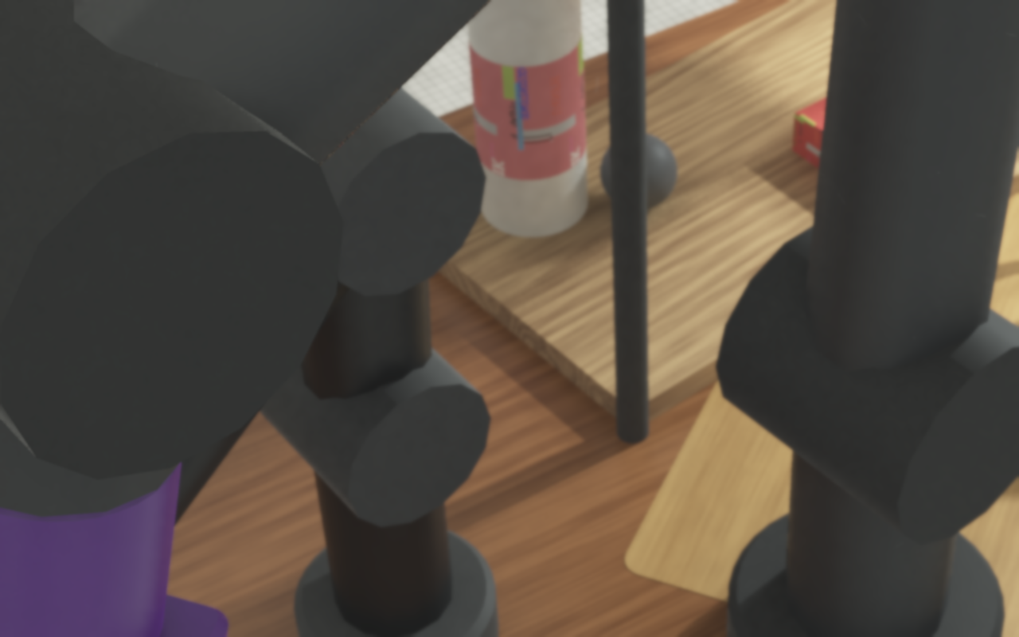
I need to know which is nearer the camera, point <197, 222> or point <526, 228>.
point <197, 222>
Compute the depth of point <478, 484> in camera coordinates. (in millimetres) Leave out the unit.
1076
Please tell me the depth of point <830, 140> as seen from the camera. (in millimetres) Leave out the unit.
788
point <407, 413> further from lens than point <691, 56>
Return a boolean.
false
